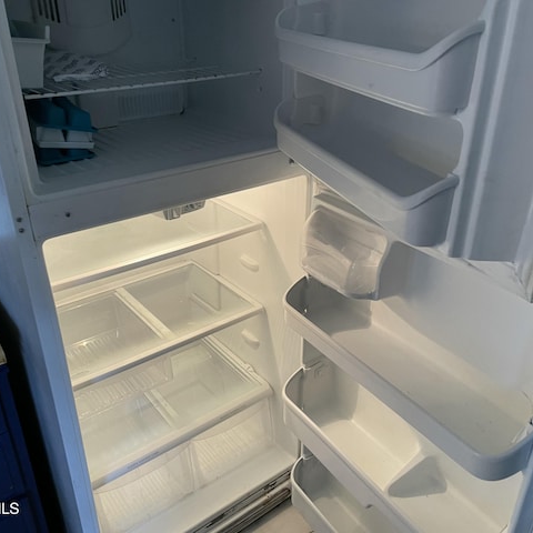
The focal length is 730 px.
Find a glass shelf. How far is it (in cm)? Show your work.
Location: (139, 242)
Edge pixels: (46, 264), (259, 222)
Size in pixels = sqrt((259 - 46)^2 + (264 - 222)^2) = 217 px
Actual size: about 63.7 cm
Depth = focal length * actual size / size in pixels = 730 * 63.7 / 217 = 214.3 cm
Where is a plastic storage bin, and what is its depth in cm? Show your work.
Location: (374, 156)
Edge pixels: (285, 100), (450, 204)
Size in pixels = sqrt((450 - 285)^2 + (204 - 100)^2) = 195 px
Actual size: about 36.4 cm
Depth = focal length * actual size / size in pixels = 730 * 36.4 / 195 = 136.3 cm
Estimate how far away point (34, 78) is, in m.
1.549
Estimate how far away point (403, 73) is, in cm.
109.2
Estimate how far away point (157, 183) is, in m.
1.584
